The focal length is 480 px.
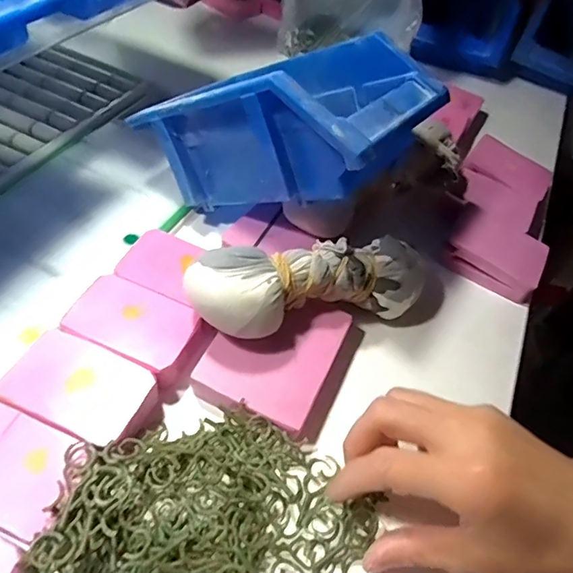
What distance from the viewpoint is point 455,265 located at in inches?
14.51

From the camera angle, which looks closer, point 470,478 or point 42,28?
point 470,478

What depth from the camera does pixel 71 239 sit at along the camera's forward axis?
0.331 meters

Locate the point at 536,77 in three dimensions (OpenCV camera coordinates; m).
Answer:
(0.300, -0.251, 0.575)

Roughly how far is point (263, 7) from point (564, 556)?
664 millimetres

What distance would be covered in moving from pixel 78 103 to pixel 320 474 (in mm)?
391

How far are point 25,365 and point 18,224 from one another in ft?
0.403

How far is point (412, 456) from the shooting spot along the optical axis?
0.210 m

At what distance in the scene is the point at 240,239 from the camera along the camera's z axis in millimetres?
337

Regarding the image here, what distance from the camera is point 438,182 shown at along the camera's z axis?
1.304ft

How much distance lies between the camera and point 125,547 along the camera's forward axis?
0.696 ft

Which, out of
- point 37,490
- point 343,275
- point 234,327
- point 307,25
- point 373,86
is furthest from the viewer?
point 307,25

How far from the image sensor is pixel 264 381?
0.889 ft

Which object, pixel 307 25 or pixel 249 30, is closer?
pixel 307 25

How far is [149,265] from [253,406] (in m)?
0.115

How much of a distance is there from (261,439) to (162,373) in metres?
0.066

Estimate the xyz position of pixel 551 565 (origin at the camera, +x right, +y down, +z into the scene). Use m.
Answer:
(0.107, 0.113, 0.195)

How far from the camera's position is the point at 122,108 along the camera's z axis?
0.449 m

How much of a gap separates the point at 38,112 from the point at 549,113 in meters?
0.569

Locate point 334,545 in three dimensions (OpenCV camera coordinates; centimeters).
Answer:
(2.4, 12.8, 23.7)

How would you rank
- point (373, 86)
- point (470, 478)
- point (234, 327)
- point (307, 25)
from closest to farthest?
point (470, 478) → point (234, 327) → point (373, 86) → point (307, 25)

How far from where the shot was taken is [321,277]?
28.0 centimetres

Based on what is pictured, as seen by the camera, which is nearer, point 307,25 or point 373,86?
point 373,86
